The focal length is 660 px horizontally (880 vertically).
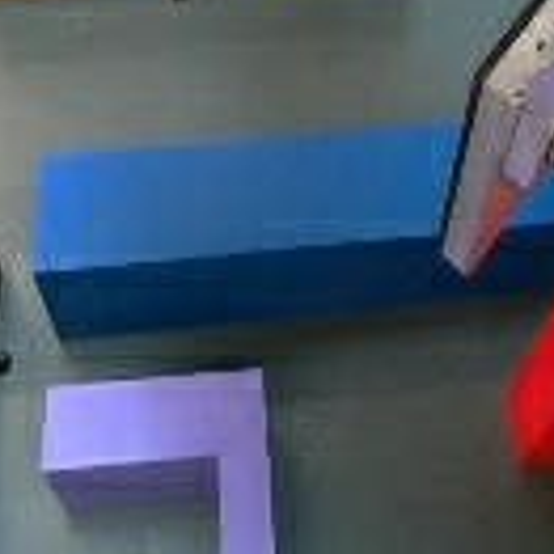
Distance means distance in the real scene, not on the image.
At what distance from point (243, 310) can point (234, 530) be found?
70 mm

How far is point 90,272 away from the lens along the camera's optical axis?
0.217 meters

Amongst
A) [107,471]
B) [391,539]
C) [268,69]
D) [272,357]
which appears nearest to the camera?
[107,471]

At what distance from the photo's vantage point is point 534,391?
0.720 ft

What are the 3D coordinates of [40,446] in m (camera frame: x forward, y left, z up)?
(0.230, 0.081, -0.043)

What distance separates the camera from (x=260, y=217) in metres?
0.225

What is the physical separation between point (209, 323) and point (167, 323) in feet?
0.051

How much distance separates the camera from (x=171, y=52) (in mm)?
302

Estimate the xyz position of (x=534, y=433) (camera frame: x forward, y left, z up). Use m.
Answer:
(0.221, -0.086, -0.039)

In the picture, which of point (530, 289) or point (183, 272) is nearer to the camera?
point (183, 272)

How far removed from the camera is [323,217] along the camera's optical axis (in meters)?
0.225

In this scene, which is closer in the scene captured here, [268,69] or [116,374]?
[116,374]

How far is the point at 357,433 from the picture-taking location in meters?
0.236

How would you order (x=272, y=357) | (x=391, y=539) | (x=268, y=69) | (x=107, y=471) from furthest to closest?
(x=268, y=69) → (x=272, y=357) → (x=391, y=539) → (x=107, y=471)

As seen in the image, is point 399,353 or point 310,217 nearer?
point 310,217

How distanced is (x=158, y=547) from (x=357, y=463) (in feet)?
0.228

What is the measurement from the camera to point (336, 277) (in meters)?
0.236

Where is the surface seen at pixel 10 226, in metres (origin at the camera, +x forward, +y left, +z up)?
(0.264, 0.106, 0.015)

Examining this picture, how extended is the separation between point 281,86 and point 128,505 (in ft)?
0.495

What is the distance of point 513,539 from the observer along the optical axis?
0.732 feet

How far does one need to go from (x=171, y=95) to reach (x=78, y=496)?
0.139 m

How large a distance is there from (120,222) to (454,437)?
0.129 meters

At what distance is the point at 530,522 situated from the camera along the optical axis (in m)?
0.225
